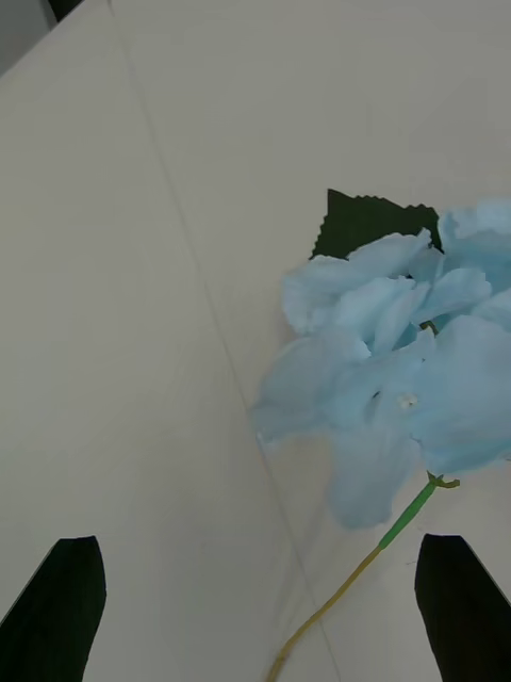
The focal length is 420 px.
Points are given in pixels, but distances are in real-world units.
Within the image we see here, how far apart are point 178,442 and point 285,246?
135mm

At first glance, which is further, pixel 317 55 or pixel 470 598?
pixel 317 55

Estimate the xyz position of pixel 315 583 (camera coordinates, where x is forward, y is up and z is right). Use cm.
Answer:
(23.5, -13.6, 3.7)

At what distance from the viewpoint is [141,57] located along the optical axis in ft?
0.749

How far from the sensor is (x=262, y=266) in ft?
0.718

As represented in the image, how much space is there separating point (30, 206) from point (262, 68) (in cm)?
17.5

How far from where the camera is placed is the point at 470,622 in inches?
2.97

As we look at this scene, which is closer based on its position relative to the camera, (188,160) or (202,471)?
(188,160)

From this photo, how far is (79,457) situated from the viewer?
0.295m

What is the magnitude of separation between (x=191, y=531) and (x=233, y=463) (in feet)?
0.198

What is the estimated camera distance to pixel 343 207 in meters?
0.195

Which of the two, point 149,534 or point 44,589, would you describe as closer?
point 44,589

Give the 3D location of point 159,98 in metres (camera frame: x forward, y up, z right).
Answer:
(0.228, 0.134, -0.050)

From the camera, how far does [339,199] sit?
0.196 meters

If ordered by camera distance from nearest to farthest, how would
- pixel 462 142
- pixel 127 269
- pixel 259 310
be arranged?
pixel 462 142 → pixel 259 310 → pixel 127 269

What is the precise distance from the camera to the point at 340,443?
217 mm

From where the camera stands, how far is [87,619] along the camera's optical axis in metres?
0.093

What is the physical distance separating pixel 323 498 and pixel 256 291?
0.117 m

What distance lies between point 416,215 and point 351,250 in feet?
0.104

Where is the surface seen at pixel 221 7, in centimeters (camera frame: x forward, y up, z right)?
(20.7, 16.7, -1.4)

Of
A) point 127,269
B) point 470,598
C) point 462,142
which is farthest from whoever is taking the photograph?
point 127,269

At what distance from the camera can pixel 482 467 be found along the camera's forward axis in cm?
18.8

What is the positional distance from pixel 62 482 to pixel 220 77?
28.5cm
